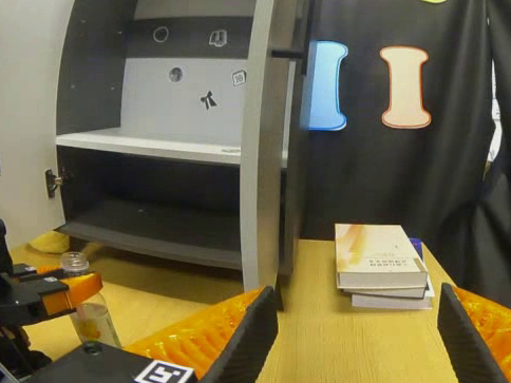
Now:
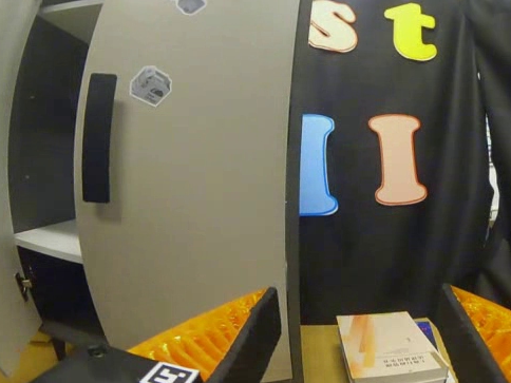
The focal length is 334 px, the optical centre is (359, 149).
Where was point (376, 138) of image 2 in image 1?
[386, 66]
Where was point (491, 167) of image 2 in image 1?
[494, 103]
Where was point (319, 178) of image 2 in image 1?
[330, 97]
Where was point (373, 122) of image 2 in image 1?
[384, 52]
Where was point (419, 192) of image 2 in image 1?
[424, 118]
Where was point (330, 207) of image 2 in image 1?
[339, 123]
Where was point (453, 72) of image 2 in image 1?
[464, 15]
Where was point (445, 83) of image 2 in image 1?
[455, 25]
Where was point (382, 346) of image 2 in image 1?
[371, 249]
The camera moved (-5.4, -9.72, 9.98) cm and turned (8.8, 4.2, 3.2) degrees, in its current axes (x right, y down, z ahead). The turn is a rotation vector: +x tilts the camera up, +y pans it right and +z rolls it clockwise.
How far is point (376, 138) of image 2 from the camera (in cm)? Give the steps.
Match in image 1: (386, 66)
Lens distortion: too large to triangulate
Depth by eye ≈ 100.1 cm
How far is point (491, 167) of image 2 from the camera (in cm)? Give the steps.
Match in image 1: (494, 103)
Lens distortion: too large to triangulate
Depth by eye ≈ 107.8 cm
